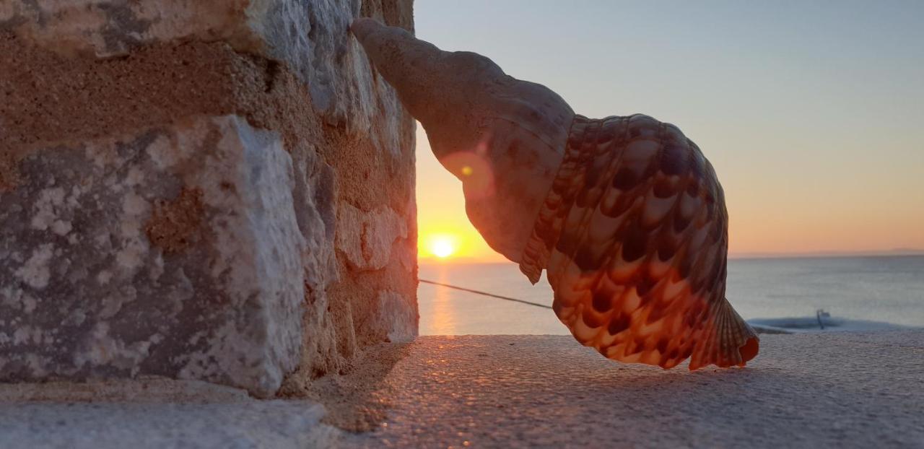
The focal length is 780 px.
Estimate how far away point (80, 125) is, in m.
0.336
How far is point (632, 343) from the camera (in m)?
0.391
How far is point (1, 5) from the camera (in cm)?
34.0
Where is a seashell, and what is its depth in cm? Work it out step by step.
Position in the image: (581, 204)
Edge pixels: (362, 19), (753, 356)
Span in the image = √((753 − 362)² + (356 − 19)²) = 516 px
True span ≈ 26.0 cm
Distance from the camera = focal length × true span / span in the image = 780 × 26.0 / 516 = 39.3 cm
